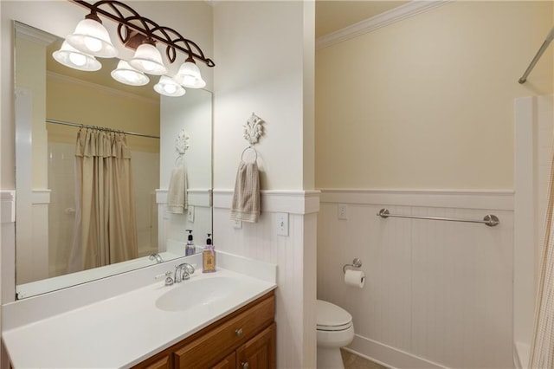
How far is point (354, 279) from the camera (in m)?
1.896
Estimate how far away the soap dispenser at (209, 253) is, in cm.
163.0
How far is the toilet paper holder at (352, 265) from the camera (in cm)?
204.9
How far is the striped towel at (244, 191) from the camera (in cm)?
148.3
